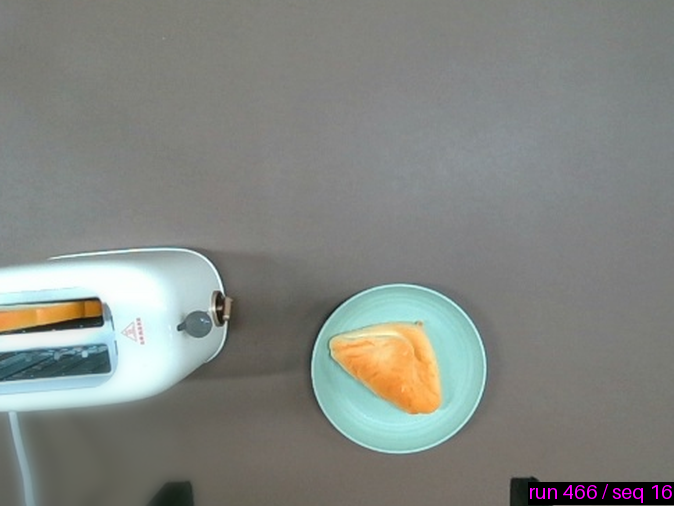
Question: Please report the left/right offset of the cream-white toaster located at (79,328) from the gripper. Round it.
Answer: Probably 0.27 m left.

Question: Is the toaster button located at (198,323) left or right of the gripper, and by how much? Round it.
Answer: My estimate is 0.17 m left.

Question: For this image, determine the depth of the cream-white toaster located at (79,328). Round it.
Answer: Roughly 0.47 m.

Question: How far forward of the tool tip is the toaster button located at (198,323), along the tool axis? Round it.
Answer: 0.33 m or so.

